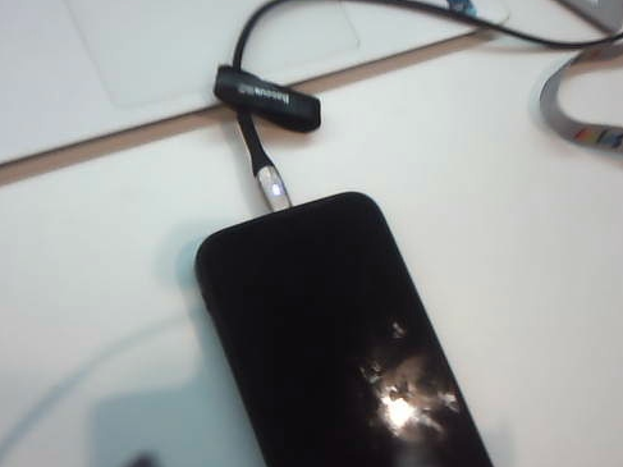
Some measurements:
As the crow flies, the surface at 90,19 to the surface at 536,110 is 21.4 centimeters.
The distance from the camera to the surface at 536,110 is 29.8 centimeters.
Comparing the surface at 601,123 and the surface at 101,213, the smaller distance from the camera belongs to the surface at 101,213.
Looking at the surface at 90,19 and the surface at 421,79, what sits nearer the lens is the surface at 90,19.
In camera coordinates, the surface at 225,63 has a depth of 24.3 centimeters.
The image puts the surface at 613,50 at a depth of 32.7 centimeters.
The Euclidean distance from the surface at 601,123 to the surface at 101,213 measures 25.7 centimeters.
